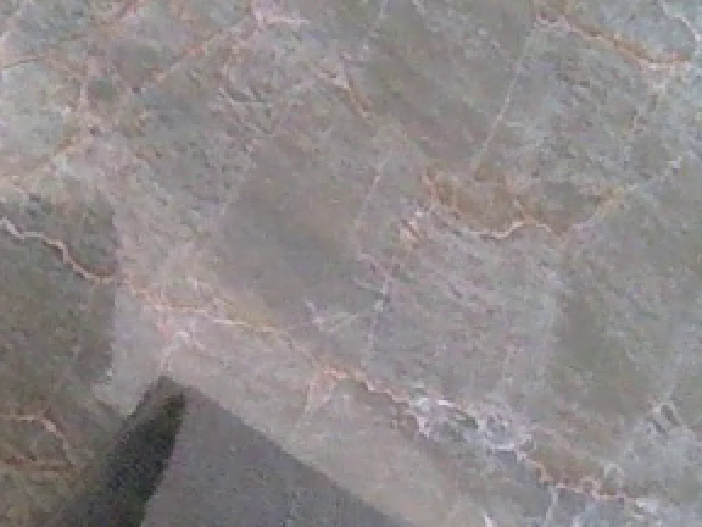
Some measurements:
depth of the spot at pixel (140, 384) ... 0.106 metres
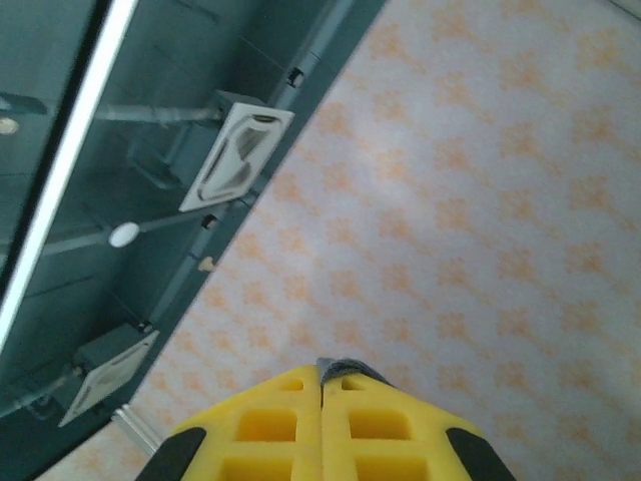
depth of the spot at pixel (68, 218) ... 2.674 metres
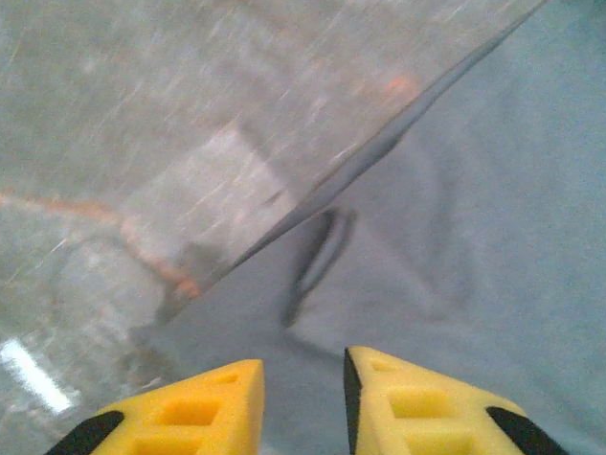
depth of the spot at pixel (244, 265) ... 0.168 metres
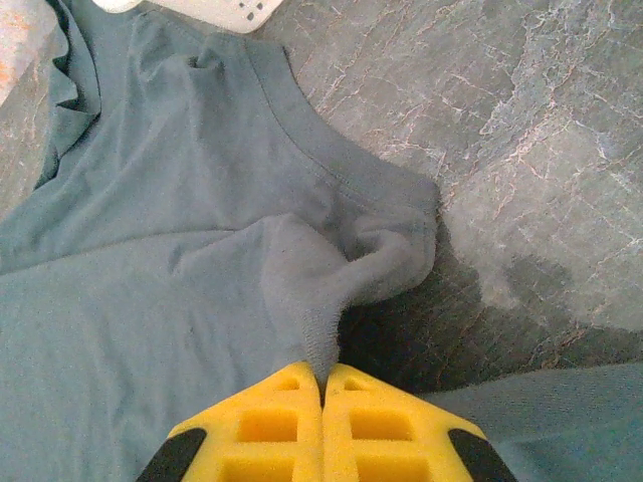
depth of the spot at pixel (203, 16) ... 0.263 metres
